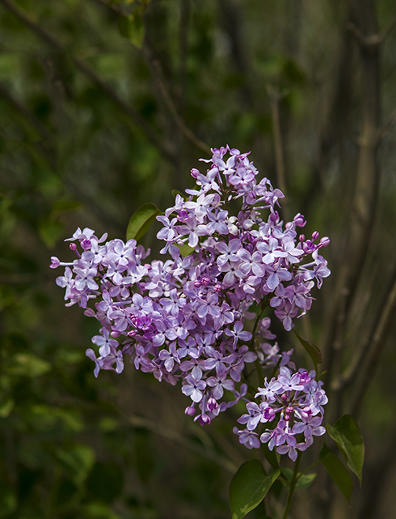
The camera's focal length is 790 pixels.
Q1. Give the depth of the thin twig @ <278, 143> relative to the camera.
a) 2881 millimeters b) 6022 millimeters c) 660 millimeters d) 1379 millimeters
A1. c) 660 millimeters

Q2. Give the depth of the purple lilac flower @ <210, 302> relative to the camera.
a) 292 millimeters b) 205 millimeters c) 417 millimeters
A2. c) 417 millimeters

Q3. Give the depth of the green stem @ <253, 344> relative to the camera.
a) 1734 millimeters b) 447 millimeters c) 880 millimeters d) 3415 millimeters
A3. b) 447 millimeters

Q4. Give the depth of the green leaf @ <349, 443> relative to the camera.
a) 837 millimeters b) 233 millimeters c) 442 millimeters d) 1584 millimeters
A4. c) 442 millimeters

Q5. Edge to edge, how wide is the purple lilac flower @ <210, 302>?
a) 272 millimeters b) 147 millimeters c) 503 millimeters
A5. b) 147 millimeters

